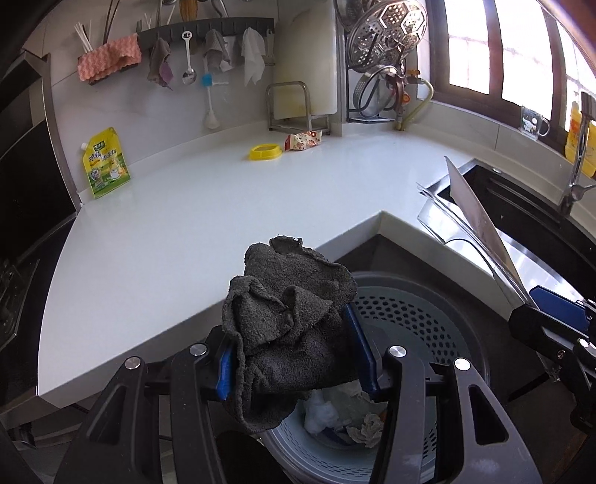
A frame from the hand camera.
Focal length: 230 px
Query: I need to know if the grey rag at (287, 317) is closer than 180 millimetres to the camera.
Options: Yes | No
Result: Yes
Query: Give the depth of the spot at pixel (252, 75) relative to the camera.
Options: 520 millimetres | 873 millimetres
Result: 520 millimetres
Query: Depth comparison between the table at (178, 231) and the snack wrapper at (302, 140): which is farther?
Options: the snack wrapper | the table
Result: the snack wrapper
Query: Which is nearer to us in this shot, the bin at (417, 324) or the spot at pixel (371, 72)?
Options: the spot at pixel (371, 72) | the bin at (417, 324)
Result: the bin at (417, 324)
Query: The spot at pixel (464, 249) from the snack wrapper at (302, 140), distance?
Options: 692 millimetres | 416 millimetres
Result: 416 millimetres
Query: Which is closer to the camera if you compare the spot at pixel (278, 388) and the spot at pixel (464, 249)?
Options: the spot at pixel (278, 388) | the spot at pixel (464, 249)
Result: the spot at pixel (278, 388)
Query: The spot at pixel (279, 94) is further than the spot at pixel (238, 320) by how much?
Options: 509 millimetres | 240 millimetres
Result: 509 millimetres
